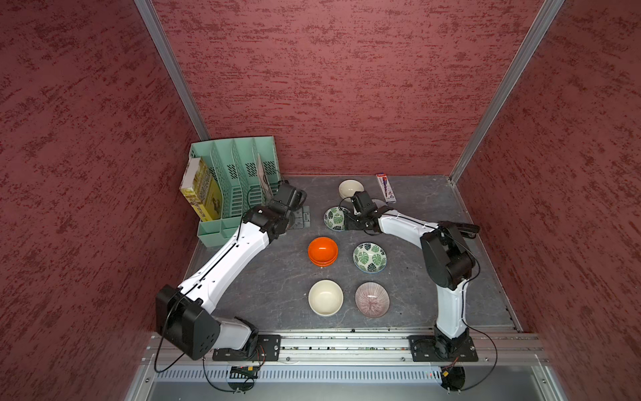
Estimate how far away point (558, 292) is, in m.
0.71
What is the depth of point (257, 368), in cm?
72.2
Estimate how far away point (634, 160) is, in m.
0.54
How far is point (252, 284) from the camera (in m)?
0.88
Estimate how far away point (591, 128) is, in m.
0.62
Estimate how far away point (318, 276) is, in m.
0.91
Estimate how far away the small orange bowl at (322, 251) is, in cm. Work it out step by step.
Edge pixels: (307, 251), (337, 251)
True size ≈ 11.2 cm
Size in the image = 337 - 307 = 30 px
Focal length ≈ 240 px
Depth = focal length * true size / size in the image = 240 * 11.2 / 30 = 89.6 cm
